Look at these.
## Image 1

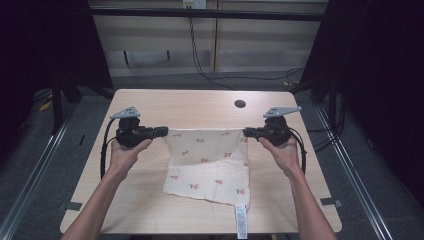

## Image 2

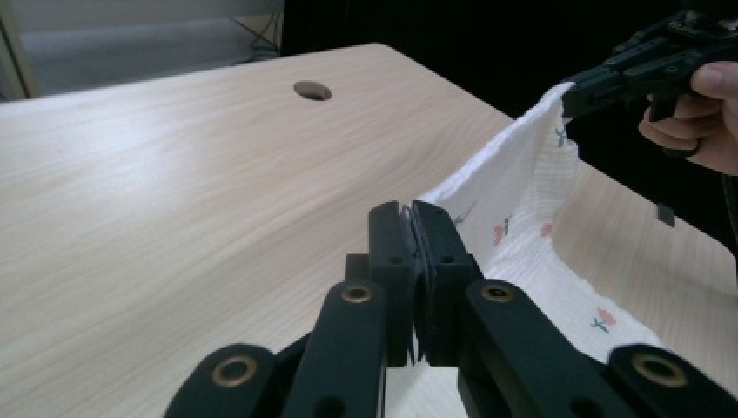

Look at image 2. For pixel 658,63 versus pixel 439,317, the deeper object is pixel 658,63.
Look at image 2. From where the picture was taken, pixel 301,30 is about 133 centimeters away.
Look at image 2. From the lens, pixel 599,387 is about 5 centimeters away.
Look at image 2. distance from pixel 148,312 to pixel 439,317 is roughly 22 centimeters
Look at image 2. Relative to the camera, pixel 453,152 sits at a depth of 46 centimeters.
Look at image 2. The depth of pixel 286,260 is 28 centimeters.
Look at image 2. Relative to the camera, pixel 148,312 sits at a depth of 23 centimeters.
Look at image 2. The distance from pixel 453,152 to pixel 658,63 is 22 centimeters.
